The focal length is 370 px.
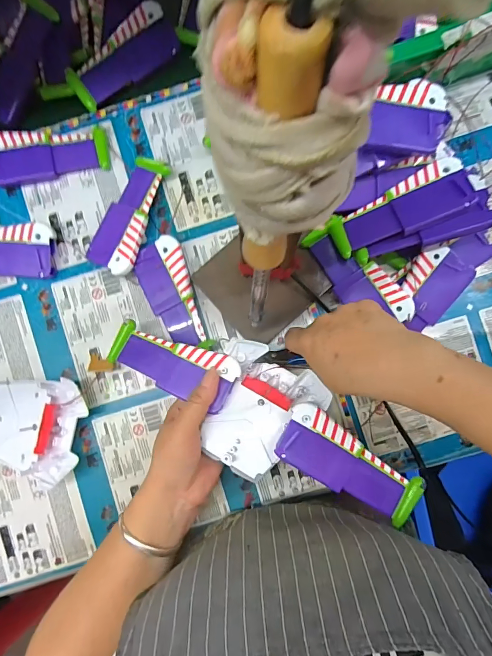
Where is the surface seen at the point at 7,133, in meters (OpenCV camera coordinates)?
(-0.241, -0.194, 0.396)

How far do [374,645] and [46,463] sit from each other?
0.313 meters

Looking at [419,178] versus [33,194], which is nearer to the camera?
[419,178]

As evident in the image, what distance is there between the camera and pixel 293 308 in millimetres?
372

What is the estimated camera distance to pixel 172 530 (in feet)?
0.995

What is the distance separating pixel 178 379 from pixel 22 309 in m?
0.192

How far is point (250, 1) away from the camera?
0.100m

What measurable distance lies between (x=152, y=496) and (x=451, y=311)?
337 mm

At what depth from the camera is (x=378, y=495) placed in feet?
0.950

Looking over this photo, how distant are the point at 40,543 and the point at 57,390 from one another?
0.158 meters

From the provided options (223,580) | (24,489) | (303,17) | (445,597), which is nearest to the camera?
(303,17)

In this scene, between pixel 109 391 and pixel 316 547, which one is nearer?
pixel 316 547

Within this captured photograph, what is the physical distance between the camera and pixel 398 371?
0.252 metres

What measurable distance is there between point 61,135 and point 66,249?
0.115 meters

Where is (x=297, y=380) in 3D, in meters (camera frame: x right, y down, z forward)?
(0.048, 0.050, 0.340)

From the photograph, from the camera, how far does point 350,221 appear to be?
346 mm

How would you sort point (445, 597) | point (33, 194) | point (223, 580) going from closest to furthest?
point (445, 597), point (223, 580), point (33, 194)

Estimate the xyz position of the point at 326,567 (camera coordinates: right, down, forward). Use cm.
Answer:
(5.3, 15.9, 23.0)

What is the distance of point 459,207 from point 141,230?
286 millimetres

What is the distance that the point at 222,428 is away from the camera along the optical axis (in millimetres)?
323

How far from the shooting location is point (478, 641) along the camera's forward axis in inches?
7.06

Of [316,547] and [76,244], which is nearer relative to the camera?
[316,547]

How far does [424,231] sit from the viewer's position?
1.084 feet
